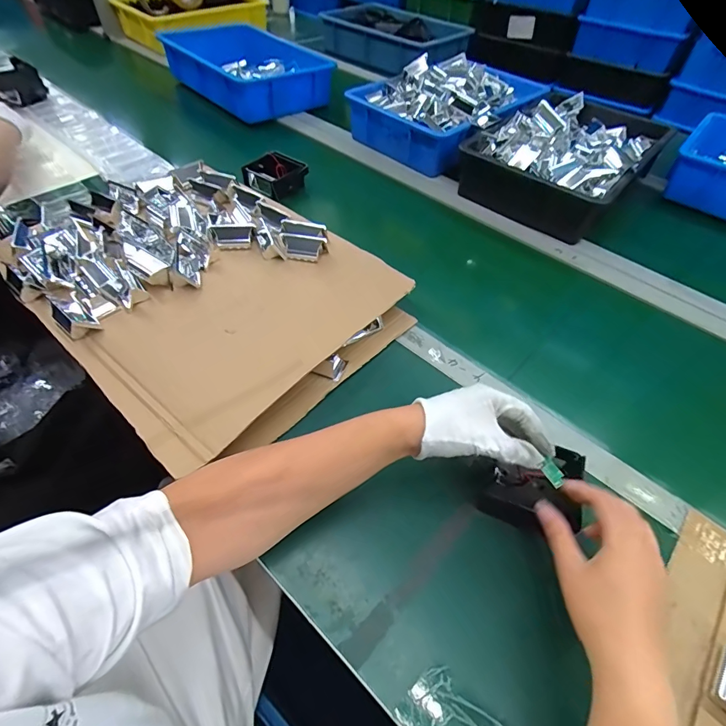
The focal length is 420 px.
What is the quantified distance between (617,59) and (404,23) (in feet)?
2.127

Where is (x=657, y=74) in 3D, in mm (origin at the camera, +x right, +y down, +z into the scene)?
(780, -766, 1102)

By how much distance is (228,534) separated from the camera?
1.168 feet

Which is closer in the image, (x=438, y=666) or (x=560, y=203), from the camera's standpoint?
(x=438, y=666)

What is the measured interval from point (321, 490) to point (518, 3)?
4.771ft

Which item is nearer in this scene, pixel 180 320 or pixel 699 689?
pixel 699 689

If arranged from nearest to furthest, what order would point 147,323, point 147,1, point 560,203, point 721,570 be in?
point 721,570, point 147,323, point 560,203, point 147,1

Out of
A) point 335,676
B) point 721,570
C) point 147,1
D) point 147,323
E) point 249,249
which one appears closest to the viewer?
point 721,570

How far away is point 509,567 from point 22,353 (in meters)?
0.884

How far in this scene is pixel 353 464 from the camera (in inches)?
14.69

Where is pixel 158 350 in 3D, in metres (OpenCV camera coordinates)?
(-0.268, -0.016, 0.544)

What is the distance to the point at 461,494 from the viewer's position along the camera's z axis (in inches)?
16.82

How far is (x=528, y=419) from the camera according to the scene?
0.372m

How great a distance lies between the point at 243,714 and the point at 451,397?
1.465ft

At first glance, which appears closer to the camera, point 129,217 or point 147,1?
point 129,217

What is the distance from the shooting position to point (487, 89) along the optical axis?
2.968 ft

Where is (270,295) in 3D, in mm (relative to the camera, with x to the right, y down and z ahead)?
(-130, -95, 582)

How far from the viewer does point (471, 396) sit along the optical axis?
37.3 cm

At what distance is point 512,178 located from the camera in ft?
2.385

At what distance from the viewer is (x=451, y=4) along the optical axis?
1.313 metres

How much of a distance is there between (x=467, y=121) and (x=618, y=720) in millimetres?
916

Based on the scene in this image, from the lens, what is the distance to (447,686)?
0.328 metres

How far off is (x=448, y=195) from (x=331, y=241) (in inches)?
15.01
